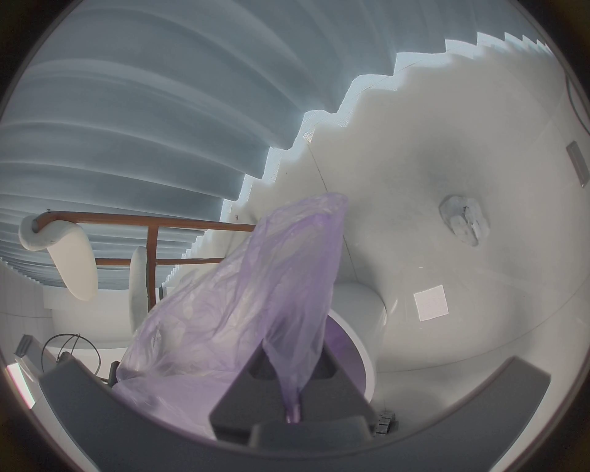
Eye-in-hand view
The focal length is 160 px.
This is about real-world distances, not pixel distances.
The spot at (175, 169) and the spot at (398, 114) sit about 31.0 inches from each other.
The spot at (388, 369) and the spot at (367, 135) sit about 24.8 inches from each other.
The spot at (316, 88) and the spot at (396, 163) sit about 11.5 inches from each other.
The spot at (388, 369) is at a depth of 11.5 inches.
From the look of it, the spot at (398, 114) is 12.8 inches from the camera.
